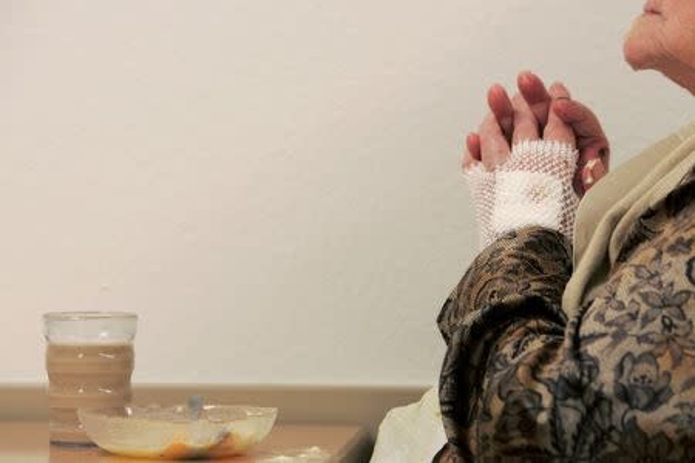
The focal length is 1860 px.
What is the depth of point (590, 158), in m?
1.454
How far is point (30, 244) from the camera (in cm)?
175.2
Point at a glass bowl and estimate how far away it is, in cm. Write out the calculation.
Pixel: (178, 431)
Opposite edges: (85, 431), (272, 426)
Size in the image = √((272 − 85)² + (431 − 426)²) = 187 px
Real size ≈ 14.3 cm
Depth = focal length × real size / size in the image = 1860 × 14.3 / 187 = 142.2 cm
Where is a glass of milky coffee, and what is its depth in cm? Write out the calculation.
Pixel: (87, 368)
Opposite edges: (64, 443), (102, 312)
Size in the image = √((102 − 64)² + (443 − 312)²) = 136 px
Real size ≈ 11.1 cm
Depth = focal length × real size / size in the image = 1860 × 11.1 / 136 = 151.8 cm
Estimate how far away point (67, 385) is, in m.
1.510
